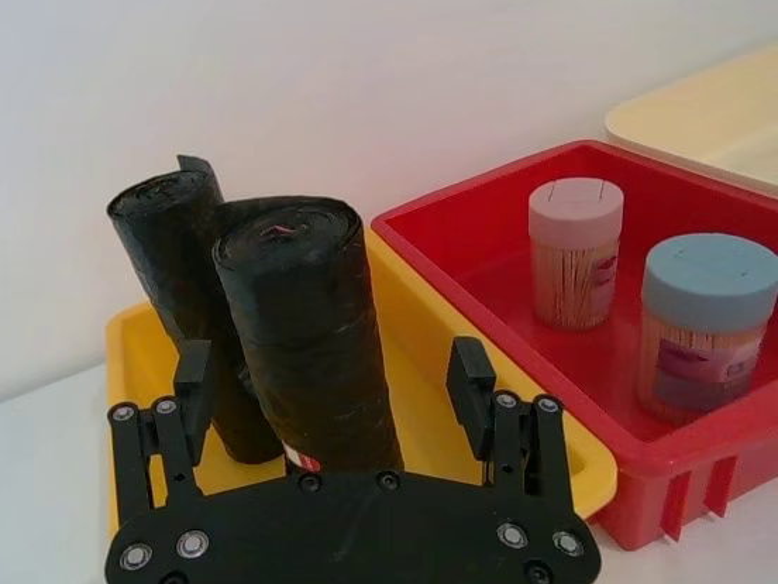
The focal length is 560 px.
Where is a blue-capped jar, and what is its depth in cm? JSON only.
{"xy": [708, 325], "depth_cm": 22.1}
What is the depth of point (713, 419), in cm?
18.4
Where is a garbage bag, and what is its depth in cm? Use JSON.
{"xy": [300, 319], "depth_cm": 15.8}
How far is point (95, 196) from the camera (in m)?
0.367
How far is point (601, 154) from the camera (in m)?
0.375
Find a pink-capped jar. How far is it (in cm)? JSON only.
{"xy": [577, 247], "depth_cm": 28.7}
